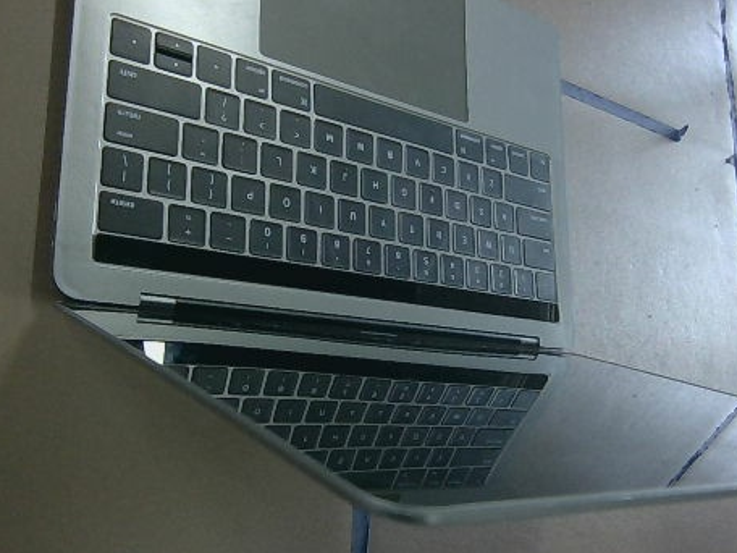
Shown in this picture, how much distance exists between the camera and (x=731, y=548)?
21.37 inches

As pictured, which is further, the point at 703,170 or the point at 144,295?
the point at 703,170

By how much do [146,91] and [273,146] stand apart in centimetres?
6.2

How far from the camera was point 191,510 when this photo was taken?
302 millimetres

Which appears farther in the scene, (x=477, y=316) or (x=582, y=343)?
(x=582, y=343)

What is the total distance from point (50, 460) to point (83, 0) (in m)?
0.180

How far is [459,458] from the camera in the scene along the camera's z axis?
0.437 feet

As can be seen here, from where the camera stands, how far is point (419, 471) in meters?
0.120

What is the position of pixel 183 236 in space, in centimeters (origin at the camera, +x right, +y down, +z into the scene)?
(-7.7, -1.6, 31.1)

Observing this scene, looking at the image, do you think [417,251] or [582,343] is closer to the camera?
[417,251]

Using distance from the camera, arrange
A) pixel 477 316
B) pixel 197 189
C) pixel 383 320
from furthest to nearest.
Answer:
pixel 477 316, pixel 383 320, pixel 197 189

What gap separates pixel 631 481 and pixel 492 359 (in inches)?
10.69

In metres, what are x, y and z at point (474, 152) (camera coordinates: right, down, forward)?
(0.060, -0.070, 0.430)

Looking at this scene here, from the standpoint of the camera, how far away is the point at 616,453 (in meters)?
0.166

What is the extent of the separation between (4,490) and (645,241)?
440mm

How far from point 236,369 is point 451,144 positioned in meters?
0.255

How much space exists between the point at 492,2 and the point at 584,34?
0.104 m

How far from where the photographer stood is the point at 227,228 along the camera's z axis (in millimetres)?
324

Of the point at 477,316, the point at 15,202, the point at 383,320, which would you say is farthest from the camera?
the point at 477,316

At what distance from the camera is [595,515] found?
45.9 cm

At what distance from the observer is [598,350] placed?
0.485 metres

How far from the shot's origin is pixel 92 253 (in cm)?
28.7

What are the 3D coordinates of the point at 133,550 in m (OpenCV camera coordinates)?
(-0.090, 0.105, 0.284)
